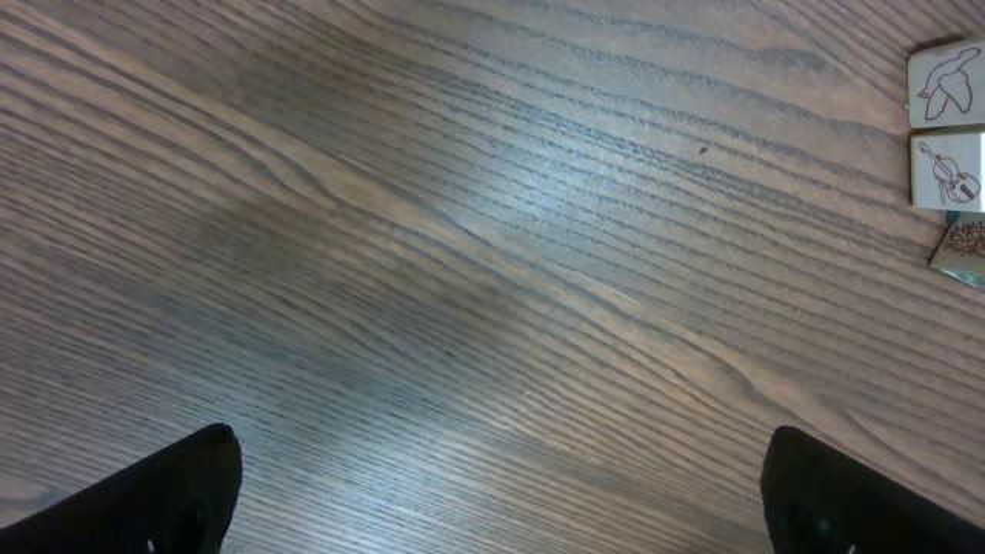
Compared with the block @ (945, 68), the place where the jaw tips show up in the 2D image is lower.
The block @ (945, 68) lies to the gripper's right.
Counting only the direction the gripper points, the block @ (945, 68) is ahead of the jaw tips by 5.2 in.
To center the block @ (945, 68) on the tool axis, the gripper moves 6.7 in right and 2.4 in up.
